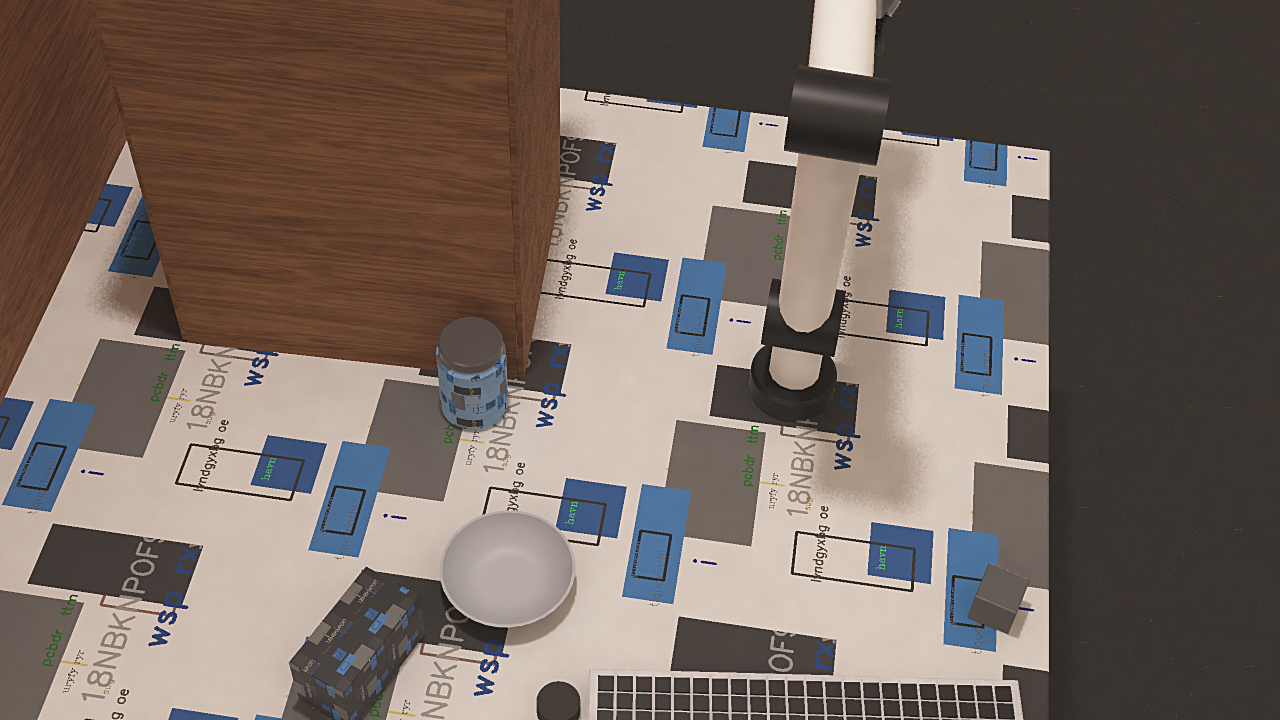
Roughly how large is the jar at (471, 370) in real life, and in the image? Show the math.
Real size ≈ 13.0 cm
Edges: (468, 317), (476, 429)
Apparent size = √((476 - 468)² + (429 - 317)²) = 112 px
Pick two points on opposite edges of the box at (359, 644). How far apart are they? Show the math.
Real size ≈ 14.6 cm
Edges: (312, 707), (403, 587)
Apparent size = √((403 - 312)² + (707 - 587)²) = 151 px
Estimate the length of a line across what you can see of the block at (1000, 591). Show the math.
Real size ≈ 6.1 cm
Edges: (987, 625), (1009, 571)
Apparent size = √((1009 - 987)² + (625 - 571)²) = 58 px
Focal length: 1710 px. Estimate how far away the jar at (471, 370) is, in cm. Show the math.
Depth = focal length × real size / apparent size = 1710 × 13.0 / 112 = 198.5 cm
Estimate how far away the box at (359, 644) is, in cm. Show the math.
Depth = focal length × real size / apparent size = 1710 × 14.6 / 151 = 165.3 cm
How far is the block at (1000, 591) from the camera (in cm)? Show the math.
Depth = focal length × real size / apparent size = 1710 × 6.1 / 58 = 179.8 cm
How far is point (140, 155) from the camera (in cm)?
173.4
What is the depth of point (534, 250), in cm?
192.2
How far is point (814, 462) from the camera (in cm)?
190.2
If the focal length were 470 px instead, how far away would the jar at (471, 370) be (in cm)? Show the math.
Depth = focal length × real size / apparent size = 470 × 13.0 / 112 = 54.6 cm
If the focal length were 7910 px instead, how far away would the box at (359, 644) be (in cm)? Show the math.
Depth = focal length × real size / apparent size = 7910 × 14.6 / 151 = 764.8 cm
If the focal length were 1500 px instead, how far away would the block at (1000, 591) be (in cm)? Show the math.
Depth = focal length × real size / apparent size = 1500 × 6.1 / 58 = 157.8 cm
